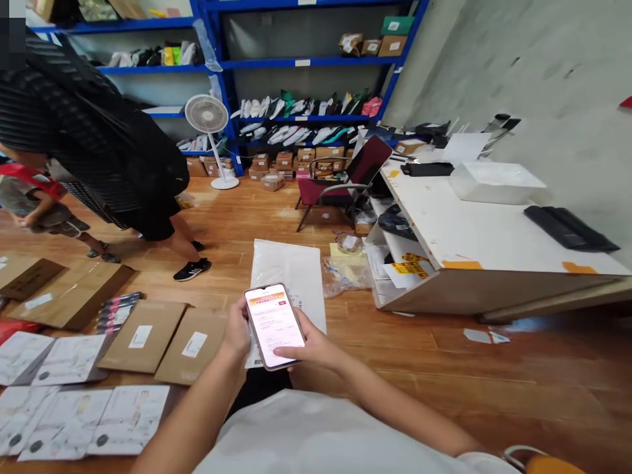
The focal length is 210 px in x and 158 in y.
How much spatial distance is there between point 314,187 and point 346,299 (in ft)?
4.102

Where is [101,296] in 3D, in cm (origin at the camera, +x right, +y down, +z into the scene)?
(-151.7, 56.7, 120.9)

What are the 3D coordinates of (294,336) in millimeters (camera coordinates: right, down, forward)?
(-36, 214, 335)

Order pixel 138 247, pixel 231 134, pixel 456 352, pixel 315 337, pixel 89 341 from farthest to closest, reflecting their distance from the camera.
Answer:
pixel 231 134, pixel 138 247, pixel 456 352, pixel 89 341, pixel 315 337

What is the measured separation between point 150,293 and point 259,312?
150.5 cm

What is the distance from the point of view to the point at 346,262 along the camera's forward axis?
5.586 ft

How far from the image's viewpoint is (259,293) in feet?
1.138

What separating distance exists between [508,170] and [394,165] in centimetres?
51.4

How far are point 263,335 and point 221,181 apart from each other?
2.600 metres

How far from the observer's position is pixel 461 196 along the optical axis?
1.169 m

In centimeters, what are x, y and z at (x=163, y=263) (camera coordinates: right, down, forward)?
(-127.9, 29.9, 152.1)

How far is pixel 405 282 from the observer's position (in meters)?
1.161

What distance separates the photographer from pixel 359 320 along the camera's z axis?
143.1 centimetres

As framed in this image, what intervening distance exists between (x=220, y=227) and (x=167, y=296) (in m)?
0.875

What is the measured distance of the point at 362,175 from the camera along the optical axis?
1.543 metres

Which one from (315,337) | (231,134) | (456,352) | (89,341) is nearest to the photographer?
(315,337)

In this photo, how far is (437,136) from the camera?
184.1cm

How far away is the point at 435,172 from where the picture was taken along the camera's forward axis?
134.6 centimetres

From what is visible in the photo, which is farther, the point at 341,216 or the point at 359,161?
the point at 341,216

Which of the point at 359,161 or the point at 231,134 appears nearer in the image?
the point at 359,161

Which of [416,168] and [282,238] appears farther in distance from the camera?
[282,238]

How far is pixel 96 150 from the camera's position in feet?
1.902

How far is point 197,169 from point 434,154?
98.65 inches
